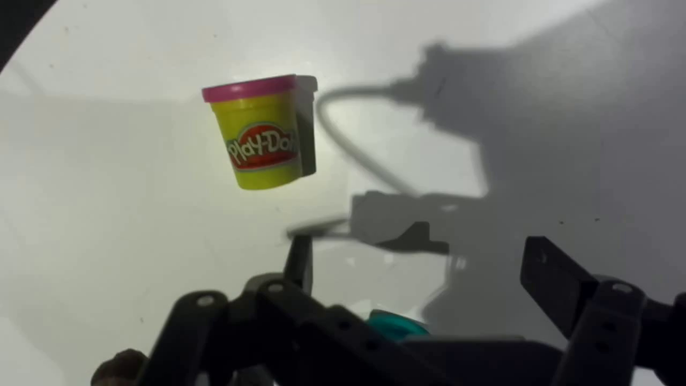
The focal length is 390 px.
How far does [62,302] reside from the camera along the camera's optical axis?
0.284m

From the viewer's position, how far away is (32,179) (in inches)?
10.41

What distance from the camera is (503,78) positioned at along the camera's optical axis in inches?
8.68

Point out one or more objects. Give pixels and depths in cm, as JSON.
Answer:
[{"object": "pink-lidded can", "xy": [262, 140], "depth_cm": 19.9}]

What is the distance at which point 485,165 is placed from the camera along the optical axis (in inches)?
9.12

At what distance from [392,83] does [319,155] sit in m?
0.060

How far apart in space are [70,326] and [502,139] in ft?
1.065

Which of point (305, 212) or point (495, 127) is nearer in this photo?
point (495, 127)

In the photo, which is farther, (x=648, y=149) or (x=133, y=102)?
(x=133, y=102)

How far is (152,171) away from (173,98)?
0.049 metres

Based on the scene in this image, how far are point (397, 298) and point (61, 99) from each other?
24.9cm

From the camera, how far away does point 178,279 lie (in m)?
0.269

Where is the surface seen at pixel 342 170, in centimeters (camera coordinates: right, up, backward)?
(-0.2, 1.5, -24.2)

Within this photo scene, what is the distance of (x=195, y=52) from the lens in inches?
9.24

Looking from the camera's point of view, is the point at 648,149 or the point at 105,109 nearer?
the point at 648,149

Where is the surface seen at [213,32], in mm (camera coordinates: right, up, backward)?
(-77, 96, -231)

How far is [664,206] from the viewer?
22.5cm

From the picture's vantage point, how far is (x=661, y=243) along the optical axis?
0.753 ft
